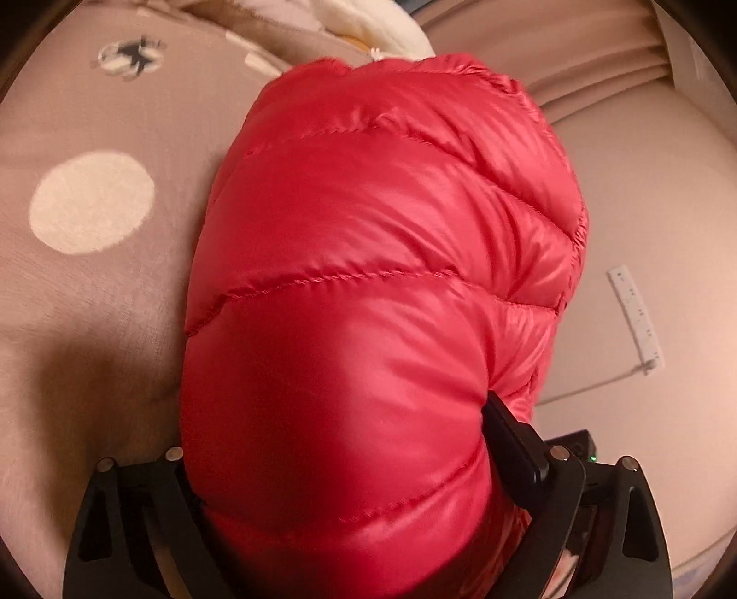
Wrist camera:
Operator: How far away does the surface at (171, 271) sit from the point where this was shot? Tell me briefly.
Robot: Roughly 12.8 centimeters.
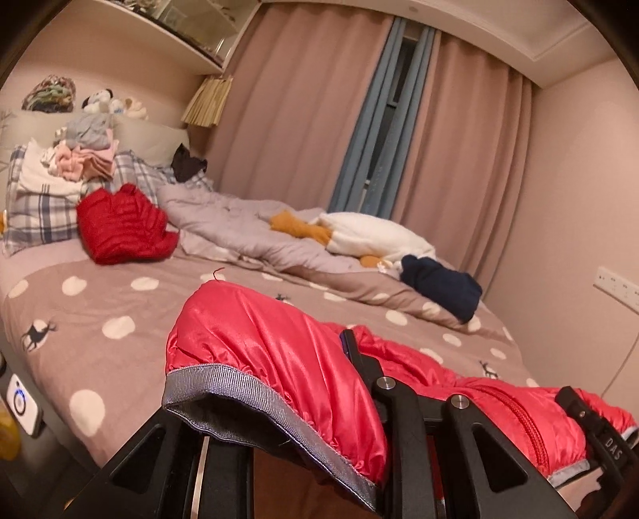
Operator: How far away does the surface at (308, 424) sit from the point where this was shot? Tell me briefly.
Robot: Roughly 6.1 centimeters.
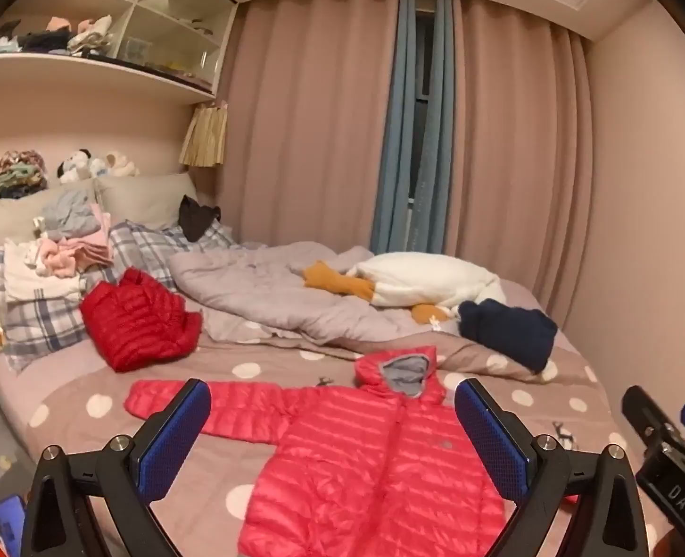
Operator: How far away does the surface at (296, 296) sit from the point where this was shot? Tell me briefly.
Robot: Roughly 97.7 centimeters.
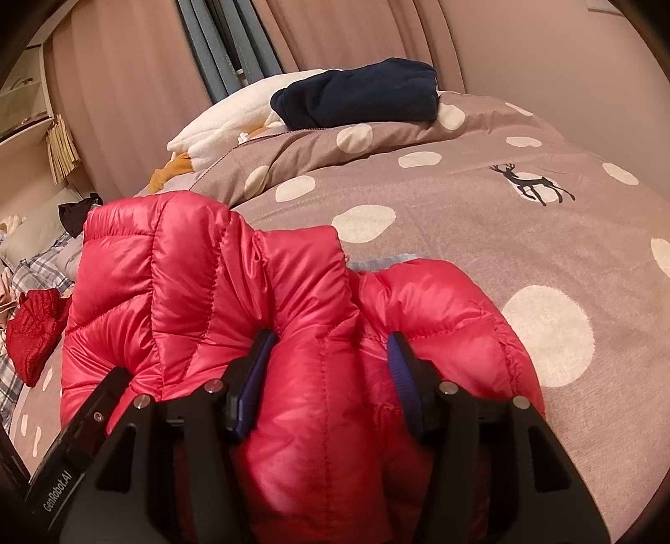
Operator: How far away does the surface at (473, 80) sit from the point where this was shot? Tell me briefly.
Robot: Roughly 87.9 centimeters.
